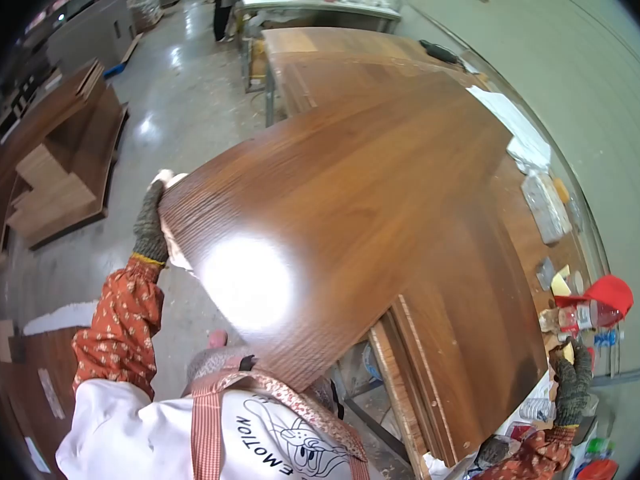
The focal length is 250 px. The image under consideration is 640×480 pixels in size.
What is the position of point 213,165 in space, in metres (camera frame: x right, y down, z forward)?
(-0.175, -0.122, 0.364)

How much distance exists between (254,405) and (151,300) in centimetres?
20.9

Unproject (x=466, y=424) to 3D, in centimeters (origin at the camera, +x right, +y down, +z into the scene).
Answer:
(25.3, 32.6, 28.1)

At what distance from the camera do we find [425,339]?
0.330 meters

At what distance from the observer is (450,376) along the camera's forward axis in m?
0.313

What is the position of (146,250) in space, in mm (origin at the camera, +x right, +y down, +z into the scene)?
(-258, 14, 299)

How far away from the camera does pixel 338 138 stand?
16.68 inches

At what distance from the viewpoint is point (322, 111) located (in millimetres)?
458

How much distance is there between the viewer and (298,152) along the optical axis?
403 mm

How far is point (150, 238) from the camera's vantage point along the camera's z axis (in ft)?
0.992

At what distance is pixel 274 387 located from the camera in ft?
0.757

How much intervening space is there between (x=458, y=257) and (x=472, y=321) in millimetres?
120

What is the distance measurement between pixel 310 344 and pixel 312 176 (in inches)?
9.85

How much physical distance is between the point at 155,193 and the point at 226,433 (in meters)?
0.333

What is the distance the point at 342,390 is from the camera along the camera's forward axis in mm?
1097

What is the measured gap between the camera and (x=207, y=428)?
143 mm

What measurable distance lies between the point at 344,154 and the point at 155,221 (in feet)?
1.079

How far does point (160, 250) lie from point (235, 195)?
146 mm
